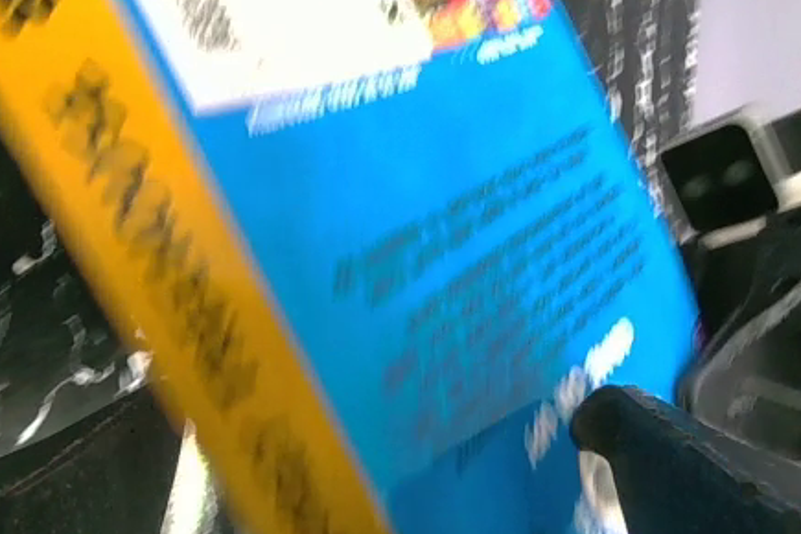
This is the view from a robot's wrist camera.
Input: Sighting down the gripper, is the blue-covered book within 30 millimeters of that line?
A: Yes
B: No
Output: B
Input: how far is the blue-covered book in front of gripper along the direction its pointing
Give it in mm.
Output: 9 millimeters
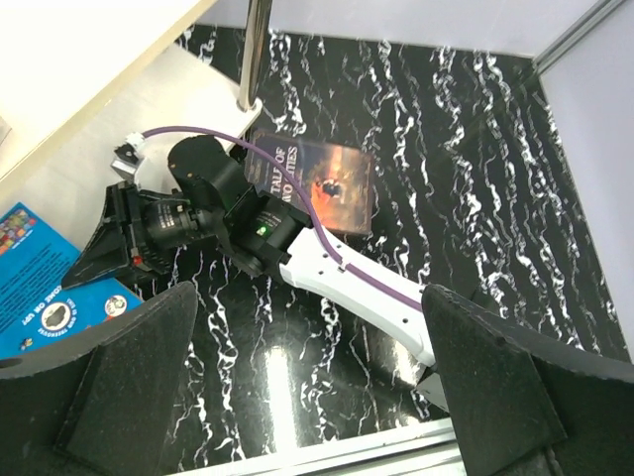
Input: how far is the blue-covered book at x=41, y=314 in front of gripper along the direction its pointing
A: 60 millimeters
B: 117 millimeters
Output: B
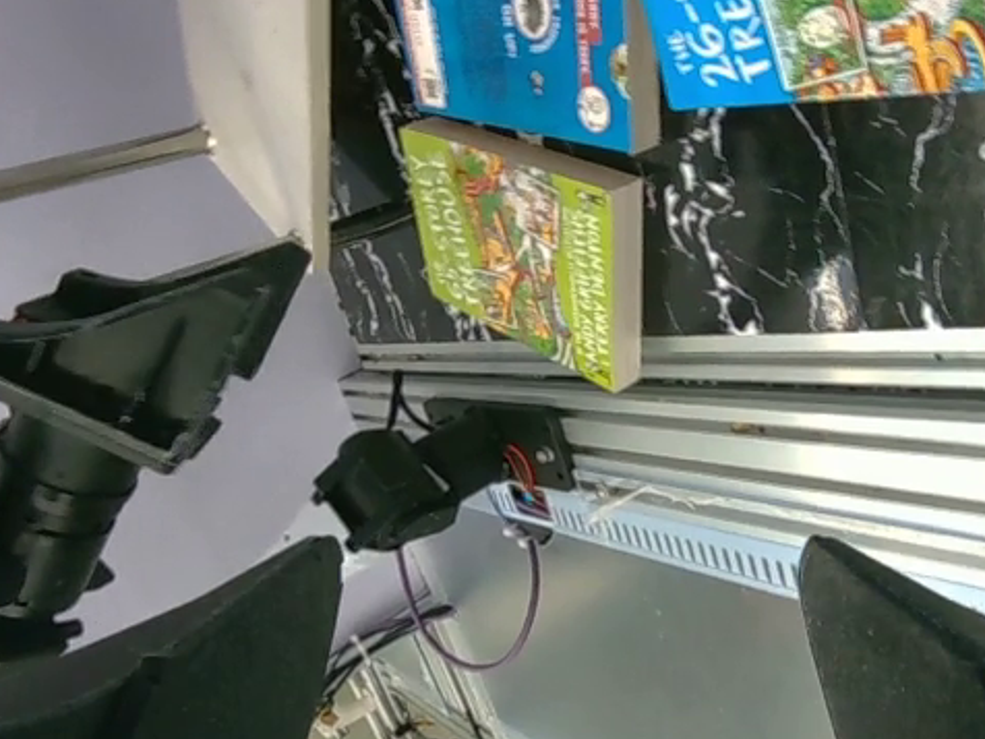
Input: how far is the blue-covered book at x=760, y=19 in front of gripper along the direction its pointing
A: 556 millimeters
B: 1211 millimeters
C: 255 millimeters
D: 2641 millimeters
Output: C
